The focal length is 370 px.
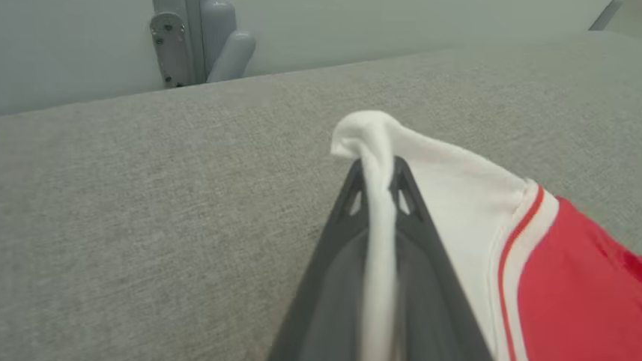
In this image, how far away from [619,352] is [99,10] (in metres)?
0.474

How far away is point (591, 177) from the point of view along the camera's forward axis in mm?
189

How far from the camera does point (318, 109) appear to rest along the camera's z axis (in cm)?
18.7

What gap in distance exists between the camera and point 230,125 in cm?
17.1

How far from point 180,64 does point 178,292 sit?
38.0 centimetres

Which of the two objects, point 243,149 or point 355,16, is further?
point 355,16

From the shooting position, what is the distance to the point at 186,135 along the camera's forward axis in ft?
0.535

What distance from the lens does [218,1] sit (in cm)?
41.4

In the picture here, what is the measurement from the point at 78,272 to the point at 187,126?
7.0 cm

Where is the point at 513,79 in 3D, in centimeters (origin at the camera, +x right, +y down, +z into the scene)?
(13.3, -7.0, 23.6)

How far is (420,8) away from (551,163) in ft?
1.432

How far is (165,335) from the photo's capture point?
11.3cm

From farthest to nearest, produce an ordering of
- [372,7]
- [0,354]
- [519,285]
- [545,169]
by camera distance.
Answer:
[372,7] > [545,169] > [519,285] > [0,354]

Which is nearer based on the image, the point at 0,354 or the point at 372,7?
the point at 0,354

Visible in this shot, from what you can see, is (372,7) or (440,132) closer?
(440,132)

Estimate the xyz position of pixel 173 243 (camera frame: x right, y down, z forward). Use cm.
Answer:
(-4.8, 2.1, 13.0)

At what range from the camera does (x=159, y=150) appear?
15.5 cm

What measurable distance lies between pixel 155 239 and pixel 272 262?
0.128 ft

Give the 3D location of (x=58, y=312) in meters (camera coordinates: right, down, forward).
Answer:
(-0.074, 0.037, 0.113)

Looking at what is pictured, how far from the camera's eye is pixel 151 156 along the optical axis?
6.01 inches

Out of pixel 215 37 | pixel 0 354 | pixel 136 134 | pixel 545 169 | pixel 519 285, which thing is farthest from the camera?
pixel 215 37

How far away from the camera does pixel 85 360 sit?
0.107 meters

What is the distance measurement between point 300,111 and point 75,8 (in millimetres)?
322
